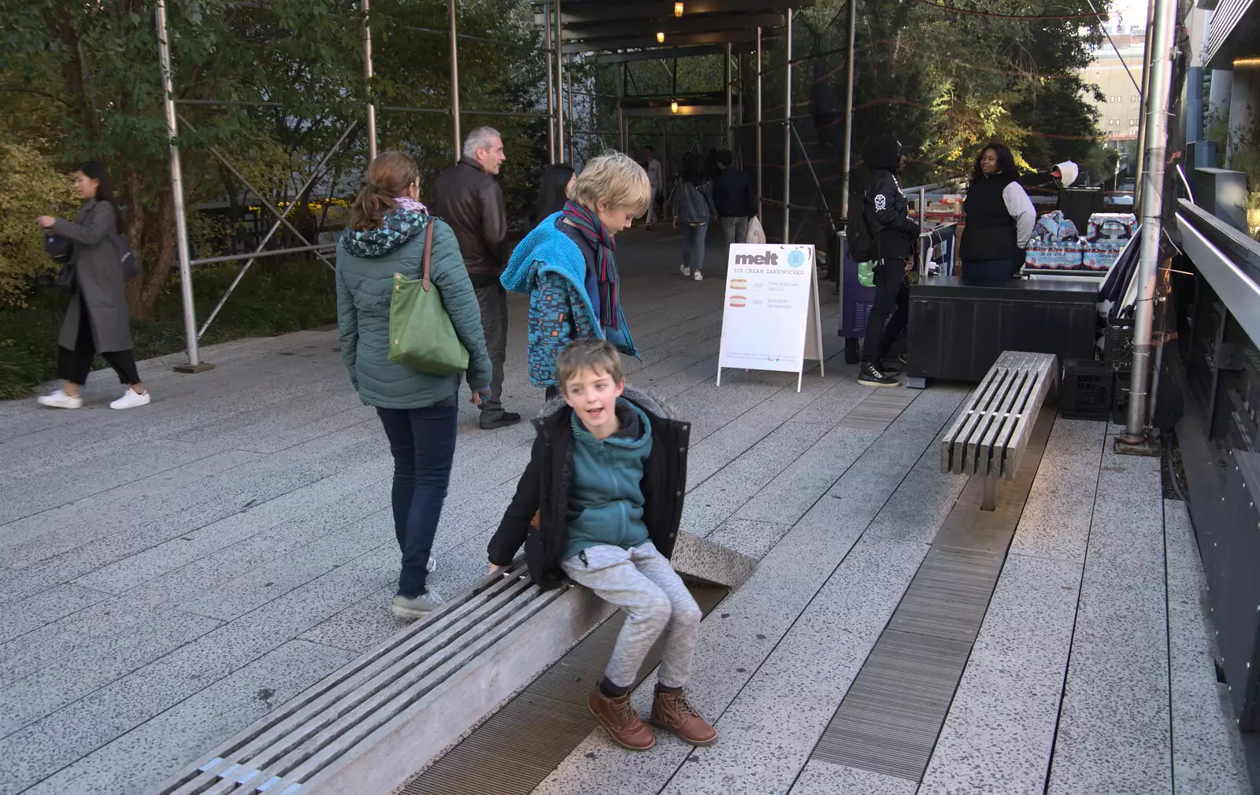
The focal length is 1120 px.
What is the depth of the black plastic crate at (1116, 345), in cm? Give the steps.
Edge pixels: (1119, 319), (1118, 372)
True size ~ 33.3 cm
Size in the image = sqrt((1119 - 1118)**2 + (372 - 319)**2) = 53 px
Depth = focal length * true size / size in the image = 1120 * 33.3 / 53 = 703.7 cm
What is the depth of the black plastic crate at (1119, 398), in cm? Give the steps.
Edge pixels: (1122, 372), (1117, 424)
True size ~ 31.7 cm
Size in the image = sqrt((1122 - 1117)**2 + (424 - 372)**2) = 52 px
Depth = focal length * true size / size in the image = 1120 * 31.7 / 52 = 682.8 cm
